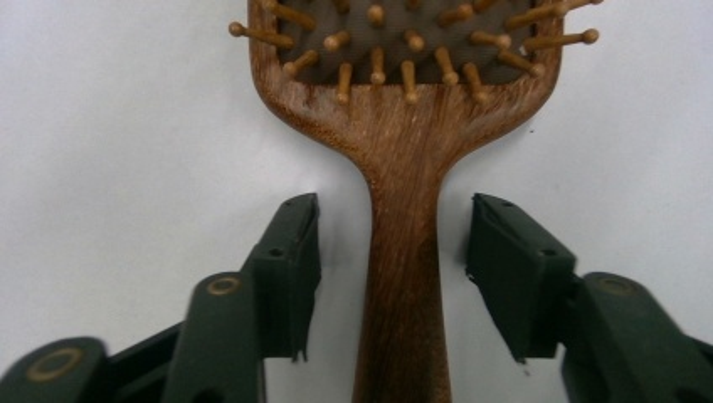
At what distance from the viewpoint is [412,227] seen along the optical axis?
0.09 m

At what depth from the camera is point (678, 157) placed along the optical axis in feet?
0.35

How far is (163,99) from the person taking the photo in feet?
0.36

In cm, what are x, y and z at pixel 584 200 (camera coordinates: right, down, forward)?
(6.8, 0.0, 10.8)

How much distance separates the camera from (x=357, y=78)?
0.303 ft

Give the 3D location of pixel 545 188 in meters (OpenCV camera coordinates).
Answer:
(0.056, -0.004, 0.108)

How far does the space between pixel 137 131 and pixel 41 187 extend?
0.03 metres

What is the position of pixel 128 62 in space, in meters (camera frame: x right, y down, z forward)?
(-0.070, -0.042, 0.110)

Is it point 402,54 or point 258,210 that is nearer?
point 402,54

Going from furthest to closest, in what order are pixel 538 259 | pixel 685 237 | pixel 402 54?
pixel 685 237 → pixel 402 54 → pixel 538 259

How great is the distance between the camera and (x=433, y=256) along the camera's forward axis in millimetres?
87

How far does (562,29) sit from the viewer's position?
7.9 centimetres

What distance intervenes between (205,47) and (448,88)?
75mm

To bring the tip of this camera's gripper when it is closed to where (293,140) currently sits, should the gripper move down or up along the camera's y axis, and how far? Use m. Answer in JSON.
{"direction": "up", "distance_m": 0.026}

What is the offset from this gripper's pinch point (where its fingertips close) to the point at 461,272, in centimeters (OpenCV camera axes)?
(2.1, 1.3, -0.6)

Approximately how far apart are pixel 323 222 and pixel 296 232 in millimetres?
32

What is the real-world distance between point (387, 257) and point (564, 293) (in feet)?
0.13

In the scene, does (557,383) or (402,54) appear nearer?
(402,54)

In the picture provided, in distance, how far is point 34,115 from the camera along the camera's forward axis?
0.11 metres

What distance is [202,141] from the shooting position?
11.0 centimetres

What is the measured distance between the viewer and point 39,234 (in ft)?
0.36

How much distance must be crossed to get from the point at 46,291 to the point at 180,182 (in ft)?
0.17

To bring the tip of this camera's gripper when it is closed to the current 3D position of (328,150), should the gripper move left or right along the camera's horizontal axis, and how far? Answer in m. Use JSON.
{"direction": "left", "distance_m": 0.018}

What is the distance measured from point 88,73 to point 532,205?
14.0 centimetres

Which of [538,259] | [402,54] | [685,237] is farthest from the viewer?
[685,237]

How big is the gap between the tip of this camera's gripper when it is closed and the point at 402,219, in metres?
0.03
